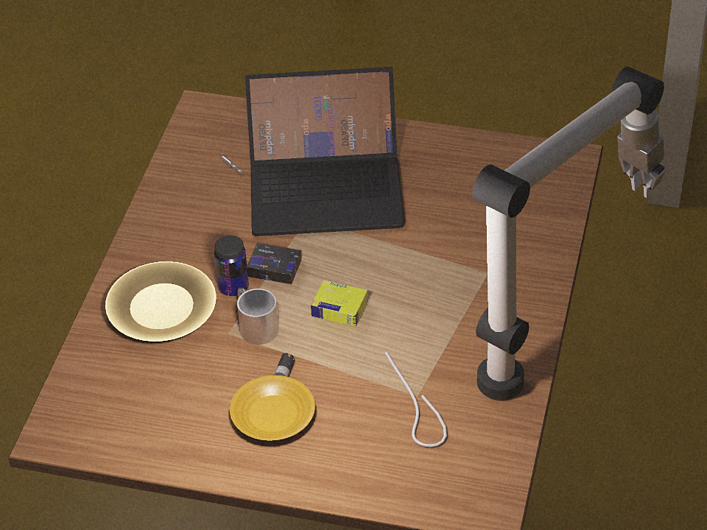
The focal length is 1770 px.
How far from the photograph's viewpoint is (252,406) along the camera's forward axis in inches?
128.23

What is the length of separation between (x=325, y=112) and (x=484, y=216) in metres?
0.40

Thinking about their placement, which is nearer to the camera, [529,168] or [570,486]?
[529,168]

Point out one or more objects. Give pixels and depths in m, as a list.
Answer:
- battery (285,365): 3.298 m
- box (339,302): 3.400 m

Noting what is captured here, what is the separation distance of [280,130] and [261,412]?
28.23 inches

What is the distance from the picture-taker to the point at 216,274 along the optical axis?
3447 millimetres

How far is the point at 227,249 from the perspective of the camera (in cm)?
339.1

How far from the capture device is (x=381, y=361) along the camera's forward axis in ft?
10.93

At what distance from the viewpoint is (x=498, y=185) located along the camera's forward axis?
2.88 metres

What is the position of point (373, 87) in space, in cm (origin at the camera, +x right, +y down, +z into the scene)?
(4.2, -36.9, 369.4)

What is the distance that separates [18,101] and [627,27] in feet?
6.22

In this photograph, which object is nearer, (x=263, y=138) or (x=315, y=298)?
(x=315, y=298)

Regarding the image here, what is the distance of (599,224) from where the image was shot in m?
4.92

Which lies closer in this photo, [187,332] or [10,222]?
[187,332]

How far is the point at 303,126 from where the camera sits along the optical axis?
145.84 inches

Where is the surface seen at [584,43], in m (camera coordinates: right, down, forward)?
(0.715, -0.686, 5.491)

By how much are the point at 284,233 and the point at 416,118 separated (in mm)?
1755

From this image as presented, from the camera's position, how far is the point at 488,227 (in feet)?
9.72
